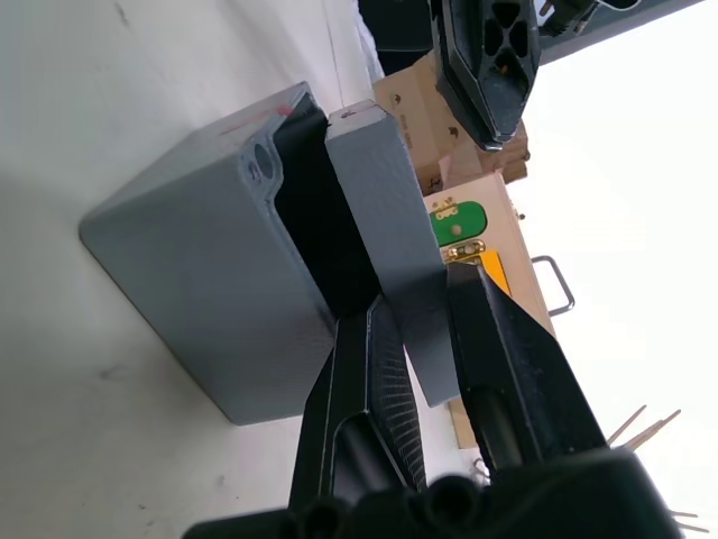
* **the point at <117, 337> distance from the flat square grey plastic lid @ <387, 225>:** 60 millimeters
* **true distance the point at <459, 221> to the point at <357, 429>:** 439 millimeters
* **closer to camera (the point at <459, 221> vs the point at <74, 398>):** The point at <74, 398>
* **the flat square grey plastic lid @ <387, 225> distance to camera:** 88 millimeters
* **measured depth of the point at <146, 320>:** 98 millimeters
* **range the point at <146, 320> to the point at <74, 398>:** 23 millimeters
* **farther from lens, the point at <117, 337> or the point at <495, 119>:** The point at <495, 119>
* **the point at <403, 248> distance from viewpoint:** 90 millimeters
